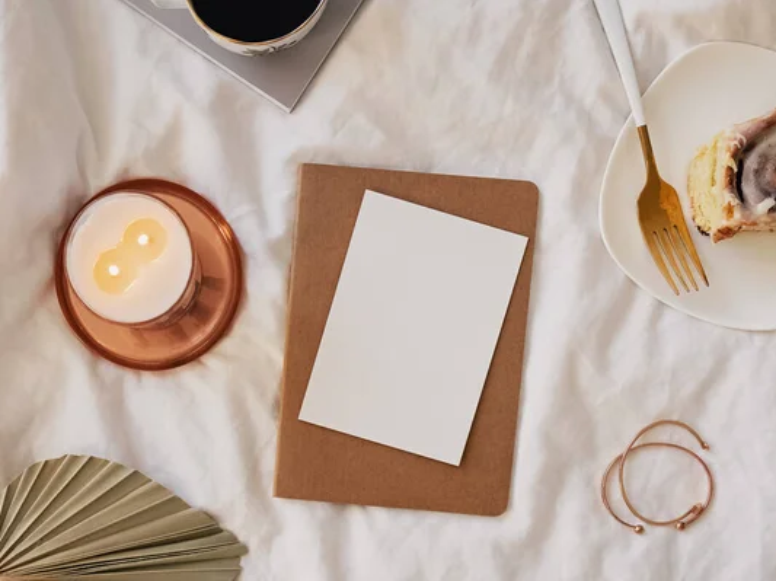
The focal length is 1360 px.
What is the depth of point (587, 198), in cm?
86.0
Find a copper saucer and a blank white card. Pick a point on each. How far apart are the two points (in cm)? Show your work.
Copper saucer: pixel (195, 318), depth ≈ 84.6 cm
Blank white card: pixel (414, 328), depth ≈ 85.4 cm
Gap in the image plane ≈ 13.6 cm
Depth gap = 85.4 - 84.6 = 0.8 cm
Total distance = √(gap in the image plane² + depth gap²) = √(13.6² + 0.8²) = 13.6 cm
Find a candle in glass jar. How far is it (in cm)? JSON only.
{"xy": [128, 258], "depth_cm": 82.0}
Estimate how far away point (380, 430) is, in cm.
85.0
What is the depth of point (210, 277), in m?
0.845
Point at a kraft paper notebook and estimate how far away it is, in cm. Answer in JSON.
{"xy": [307, 319], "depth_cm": 85.3}
